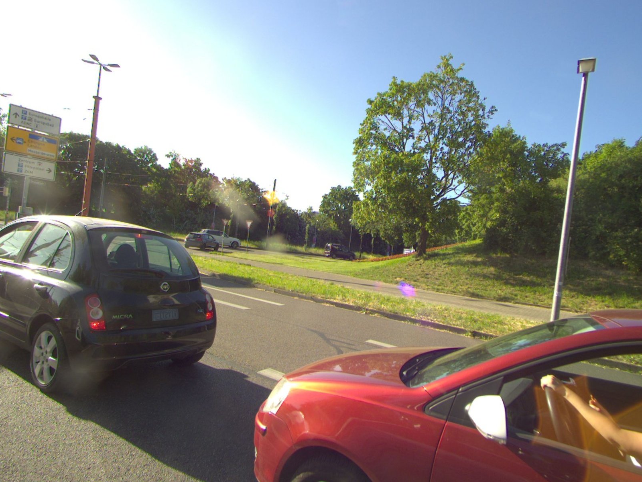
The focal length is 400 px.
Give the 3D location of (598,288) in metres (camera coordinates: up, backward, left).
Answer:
(-1.86, -15.87, -11.17)

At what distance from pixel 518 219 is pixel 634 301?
660cm

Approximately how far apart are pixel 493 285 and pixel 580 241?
506 cm

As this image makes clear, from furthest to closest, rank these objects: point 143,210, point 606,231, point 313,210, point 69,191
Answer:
point 143,210 > point 69,191 > point 313,210 > point 606,231

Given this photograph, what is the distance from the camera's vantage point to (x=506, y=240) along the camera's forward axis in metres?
21.0

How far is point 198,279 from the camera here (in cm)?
442

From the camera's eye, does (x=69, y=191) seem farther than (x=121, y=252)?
Yes

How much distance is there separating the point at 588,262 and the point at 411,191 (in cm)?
878

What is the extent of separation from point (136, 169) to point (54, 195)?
12.6 meters

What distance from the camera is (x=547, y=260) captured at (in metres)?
19.2

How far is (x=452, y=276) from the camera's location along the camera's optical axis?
19842mm

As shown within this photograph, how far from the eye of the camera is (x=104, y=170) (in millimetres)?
62064

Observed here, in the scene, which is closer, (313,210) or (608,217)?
(608,217)

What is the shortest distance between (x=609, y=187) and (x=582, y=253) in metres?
4.44

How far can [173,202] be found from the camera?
74482 millimetres

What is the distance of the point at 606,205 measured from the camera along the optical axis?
18894 millimetres

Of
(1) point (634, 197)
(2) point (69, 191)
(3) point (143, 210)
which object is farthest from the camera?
(3) point (143, 210)

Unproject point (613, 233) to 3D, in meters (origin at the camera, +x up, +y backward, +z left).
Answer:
(0.33, -17.44, -12.92)

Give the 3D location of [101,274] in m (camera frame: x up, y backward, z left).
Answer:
(-0.29, -3.53, 1.95)

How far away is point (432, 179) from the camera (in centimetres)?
1950

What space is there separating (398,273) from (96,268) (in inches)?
780

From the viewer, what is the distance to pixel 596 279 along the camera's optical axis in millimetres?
16612

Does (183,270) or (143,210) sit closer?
(183,270)
